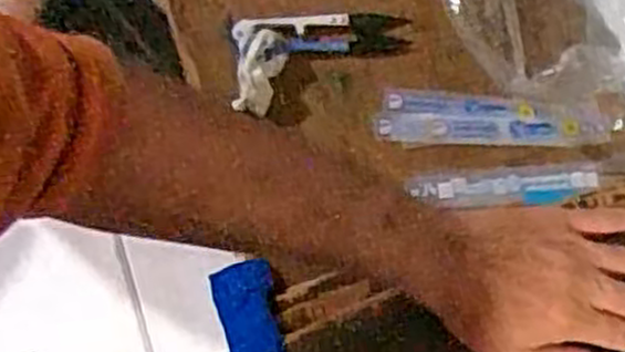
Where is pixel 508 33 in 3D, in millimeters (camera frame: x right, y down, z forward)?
(140, -102, 610)

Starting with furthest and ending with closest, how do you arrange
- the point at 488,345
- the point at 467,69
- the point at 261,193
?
1. the point at 467,69
2. the point at 488,345
3. the point at 261,193

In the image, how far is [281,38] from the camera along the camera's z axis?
61.1cm

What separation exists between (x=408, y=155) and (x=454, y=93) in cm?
5.5

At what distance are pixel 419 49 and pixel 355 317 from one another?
0.639 ft

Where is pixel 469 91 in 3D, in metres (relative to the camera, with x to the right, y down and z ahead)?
(0.110, -0.060, 0.601)

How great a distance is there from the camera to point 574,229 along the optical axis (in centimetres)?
51.3

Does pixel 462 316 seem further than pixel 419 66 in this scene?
No

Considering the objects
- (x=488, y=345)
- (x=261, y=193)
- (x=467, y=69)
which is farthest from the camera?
(x=467, y=69)

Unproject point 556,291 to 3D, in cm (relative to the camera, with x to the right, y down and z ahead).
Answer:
(14.1, 6.7, 48.5)

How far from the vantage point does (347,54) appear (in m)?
0.613

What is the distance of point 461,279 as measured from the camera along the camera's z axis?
49.8 centimetres

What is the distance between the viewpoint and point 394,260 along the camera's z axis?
0.483 m

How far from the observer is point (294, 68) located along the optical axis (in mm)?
611

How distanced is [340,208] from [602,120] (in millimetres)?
235

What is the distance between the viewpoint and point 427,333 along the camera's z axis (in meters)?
0.541

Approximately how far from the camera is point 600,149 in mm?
588

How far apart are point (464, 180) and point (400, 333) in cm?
11.9

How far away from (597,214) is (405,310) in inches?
5.34

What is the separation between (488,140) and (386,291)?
133 mm

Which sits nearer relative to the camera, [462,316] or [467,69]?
[462,316]

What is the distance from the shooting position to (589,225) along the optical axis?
1.690ft

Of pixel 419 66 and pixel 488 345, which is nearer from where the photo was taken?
pixel 488 345
